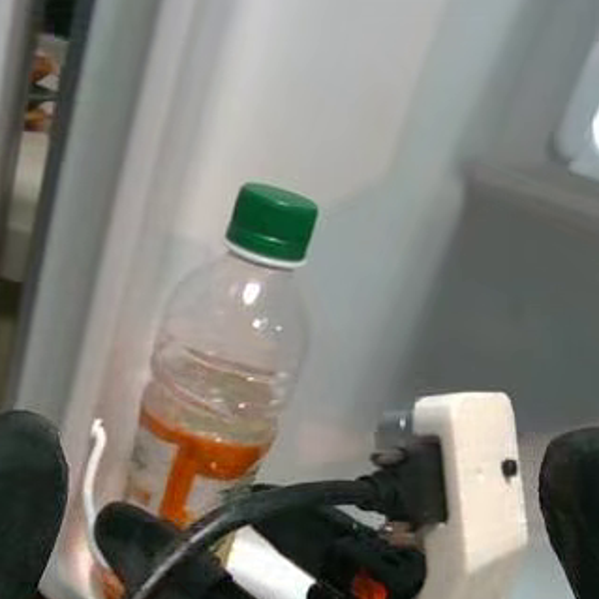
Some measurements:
Prompt: Quick one: is the green cap under 0.014 metres wide? Reply YES or NO.
Response: NO.

